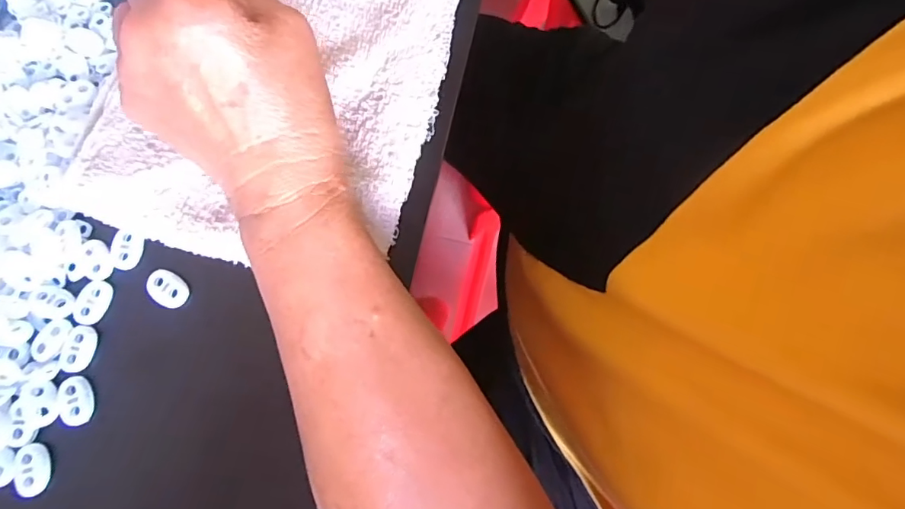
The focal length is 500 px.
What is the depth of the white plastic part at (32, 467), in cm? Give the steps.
Opposite edges: (36, 442), (30, 498)
Physical size ~ 2.7 cm
Size in pixels = sqrt((36 - 30)**2 + (498 - 442)**2) = 56 px
Distance from the camera = focal length * physical size / size in pixels = 500 * 2.7 / 56 = 24.1 cm
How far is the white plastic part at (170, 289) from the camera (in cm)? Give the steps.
Opposite edges: (148, 277), (187, 302)
Physical size ~ 2.4 cm
Size in pixels = sqrt((187 - 148)**2 + (302 - 277)**2) = 46 px
Distance from the camera = focal length * physical size / size in pixels = 500 * 2.4 / 46 = 26.1 cm
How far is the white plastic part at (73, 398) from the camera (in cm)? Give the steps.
Opposite edges: (75, 375), (75, 427)
Physical size ~ 2.6 cm
Size in pixels = 427 - 375 = 52 px
Distance from the camera = focal length * physical size / size in pixels = 500 * 2.6 / 52 = 25.0 cm
